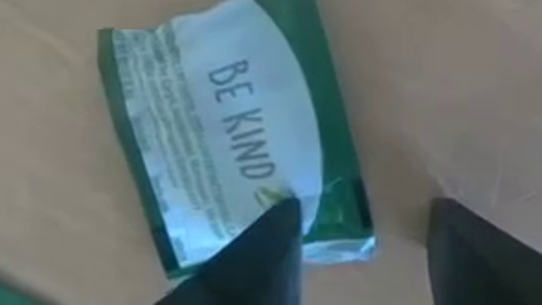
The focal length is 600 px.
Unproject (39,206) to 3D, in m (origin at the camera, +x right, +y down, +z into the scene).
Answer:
(-0.045, 0.010, 0.120)

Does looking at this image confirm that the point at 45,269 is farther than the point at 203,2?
Yes

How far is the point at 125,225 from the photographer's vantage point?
118 mm

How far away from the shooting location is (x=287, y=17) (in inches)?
3.81

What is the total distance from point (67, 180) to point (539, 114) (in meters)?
0.087

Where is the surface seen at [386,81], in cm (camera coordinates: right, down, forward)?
(2.0, -1.2, 10.2)

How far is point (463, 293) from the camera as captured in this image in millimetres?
91

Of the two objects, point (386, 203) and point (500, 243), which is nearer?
point (500, 243)

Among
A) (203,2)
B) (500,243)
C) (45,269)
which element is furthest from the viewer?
(45,269)

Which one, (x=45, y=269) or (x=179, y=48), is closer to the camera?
(x=179, y=48)

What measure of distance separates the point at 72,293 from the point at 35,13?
5.5 cm

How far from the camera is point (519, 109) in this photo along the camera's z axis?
0.099 metres

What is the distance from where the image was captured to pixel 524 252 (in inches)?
3.09

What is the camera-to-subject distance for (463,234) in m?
0.090

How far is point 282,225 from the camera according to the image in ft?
0.294

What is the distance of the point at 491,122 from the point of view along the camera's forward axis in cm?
10.0

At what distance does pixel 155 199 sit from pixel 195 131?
1.5 centimetres

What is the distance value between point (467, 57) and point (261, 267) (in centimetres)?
5.2

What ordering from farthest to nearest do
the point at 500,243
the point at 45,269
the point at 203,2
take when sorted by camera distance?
the point at 45,269
the point at 203,2
the point at 500,243

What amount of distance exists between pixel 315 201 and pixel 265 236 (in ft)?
0.072

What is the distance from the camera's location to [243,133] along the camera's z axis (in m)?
0.103

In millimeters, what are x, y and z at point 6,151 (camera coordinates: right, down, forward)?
(-50, 0, 118)

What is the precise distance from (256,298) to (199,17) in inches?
2.10
